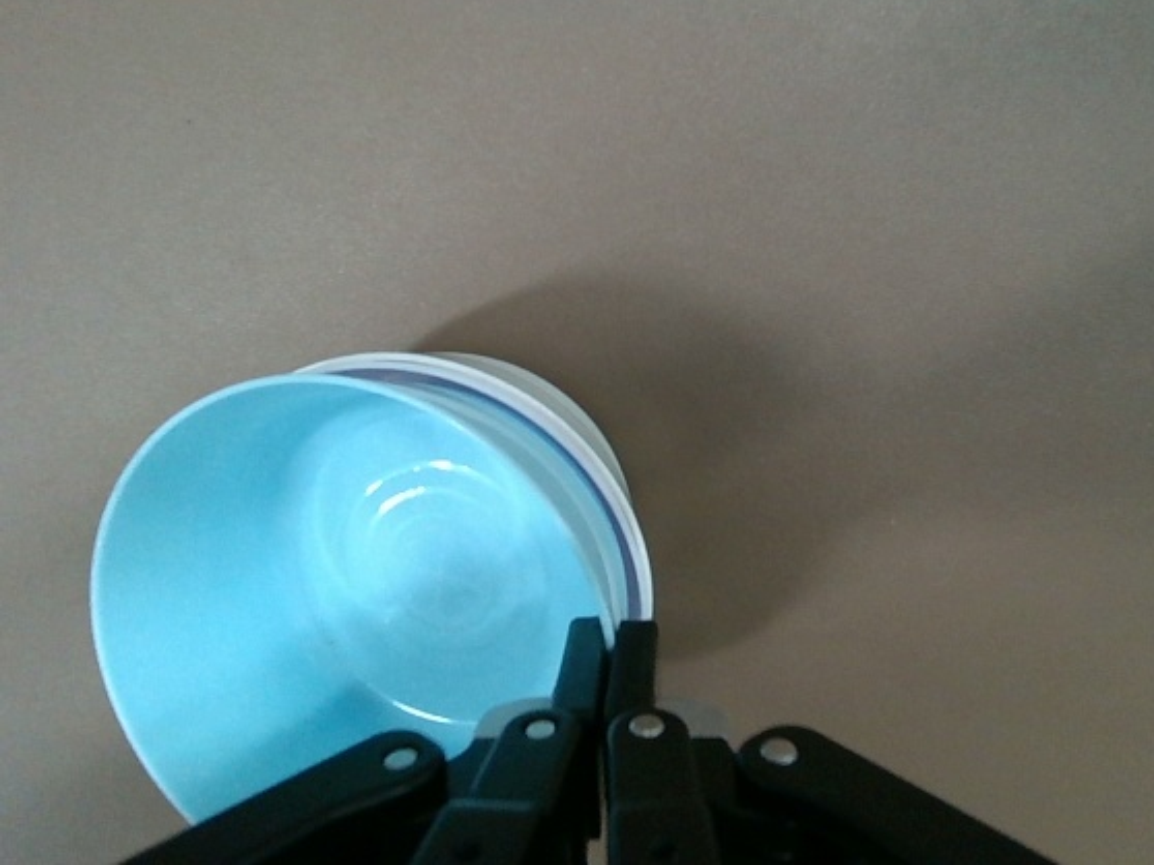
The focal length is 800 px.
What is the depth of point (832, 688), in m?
0.227
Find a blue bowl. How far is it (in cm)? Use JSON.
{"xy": [338, 559], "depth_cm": 20.2}
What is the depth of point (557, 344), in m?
0.211
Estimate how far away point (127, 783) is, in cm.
25.1
